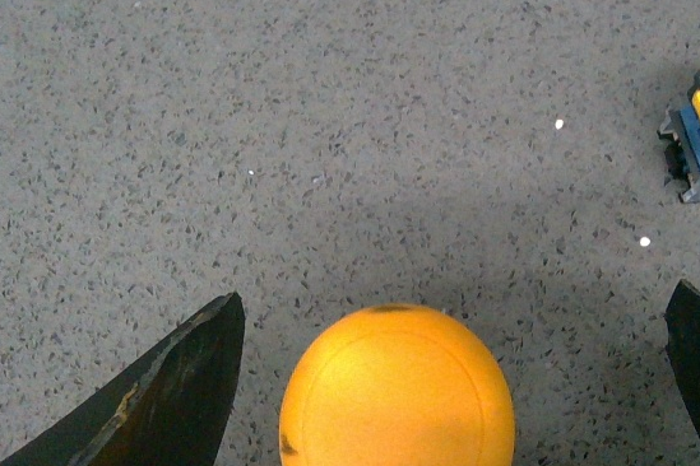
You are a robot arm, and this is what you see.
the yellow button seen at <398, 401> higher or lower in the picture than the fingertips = lower
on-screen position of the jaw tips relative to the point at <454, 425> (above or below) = above
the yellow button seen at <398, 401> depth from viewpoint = 81 mm
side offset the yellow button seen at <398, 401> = 9 mm left
